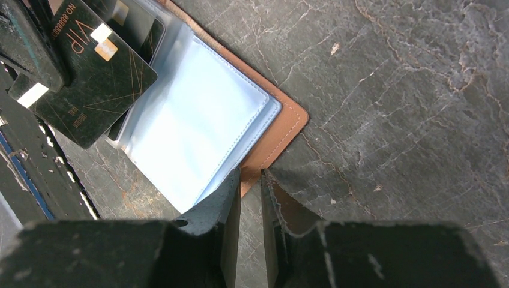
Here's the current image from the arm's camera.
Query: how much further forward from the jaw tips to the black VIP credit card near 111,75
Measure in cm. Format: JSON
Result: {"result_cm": 4.0}
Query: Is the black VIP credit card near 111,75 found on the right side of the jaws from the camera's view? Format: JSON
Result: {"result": false}
